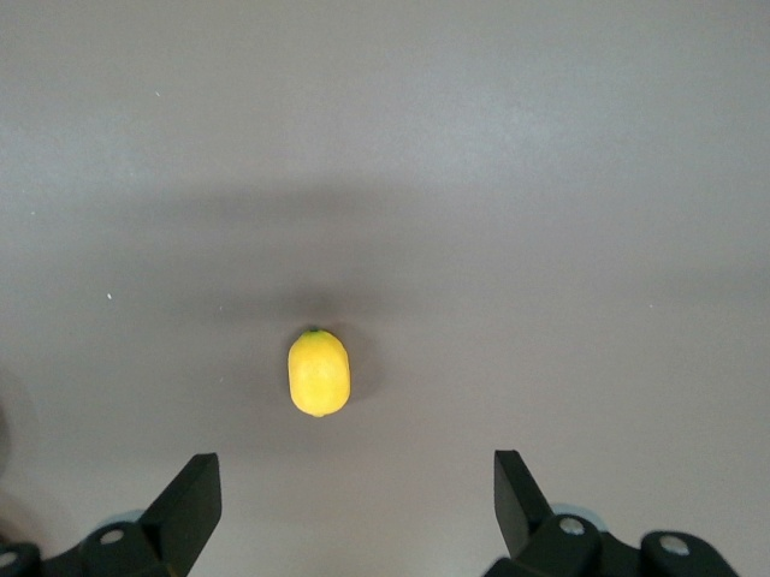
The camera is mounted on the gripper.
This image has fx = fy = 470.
The distance from the fingertips to the lemon at pixel 319,369 is 28.0 cm.
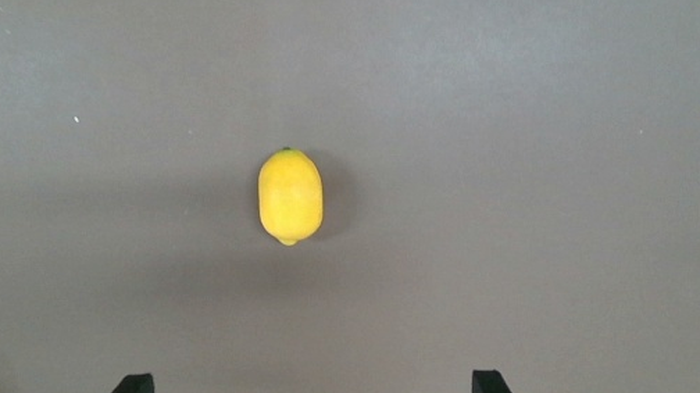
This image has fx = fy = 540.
The distance from the fingertips to the lemon at pixel 292,200 is 32.6 cm.
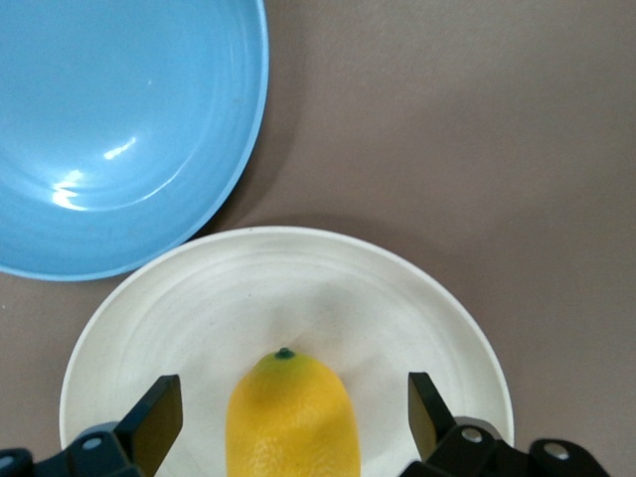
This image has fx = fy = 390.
The distance from the fingertips to the lemon at pixel 290,424 is 1.7 cm.
